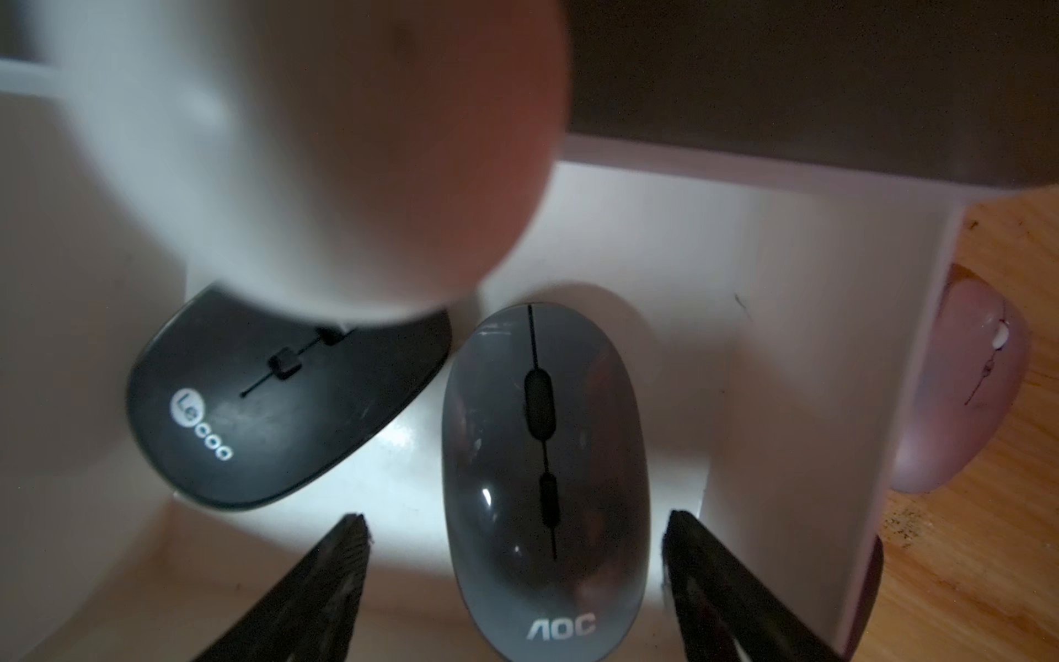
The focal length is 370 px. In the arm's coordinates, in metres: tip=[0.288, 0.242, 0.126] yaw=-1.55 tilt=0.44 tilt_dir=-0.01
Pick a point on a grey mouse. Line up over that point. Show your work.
Grey mouse: pixel (544, 458)
Where the gripper would land: (521, 531)
Gap right in the picture ≈ 0.006 m
Gap up in the picture ≈ 0.018 m
Picture right, in the arm's axes = (cos(yaw), sin(yaw)) = (cos(-1.55), sin(-1.55)) = (0.021, -1.000)
Picture up, in the arm's axes = (-sin(yaw), cos(yaw)) = (1.000, 0.021)
Move = gap right × picture right + gap up × picture up = 0.006 × (0.021, -1.000) + 0.018 × (1.000, 0.021) = (0.018, -0.006) m
Target = tip + move = (0.288, 0.242) + (0.018, -0.006) = (0.306, 0.236) m
Distance to move = √(0.018² + (-0.006)²) = 0.019 m
Lined up to begin with (within 0.02 m)? 0.019 < 0.02, so yes
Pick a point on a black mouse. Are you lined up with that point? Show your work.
Black mouse: pixel (245, 413)
Where the gripper would land: (521, 531)
Gap right in the picture ≈ -0.073 m
Gap up in the picture ≈ 0.029 m
Picture right, in the arm's axes = (cos(yaw), sin(yaw)) = (cos(-1.55), sin(-1.55)) = (0.021, -1.000)
Picture up, in the arm's axes = (-sin(yaw), cos(yaw)) = (1.000, 0.021)
Move = gap right × picture right + gap up × picture up = -0.073 × (0.021, -1.000) + 0.029 × (1.000, 0.021) = (0.027, 0.074) m
Target = tip + move = (0.288, 0.242) + (0.027, 0.074) = (0.315, 0.316) m
Distance to move = √(0.027² + 0.074²) = 0.079 m
Lined up (within 0.02 m)? 0.079 ≥ 0.02, so no
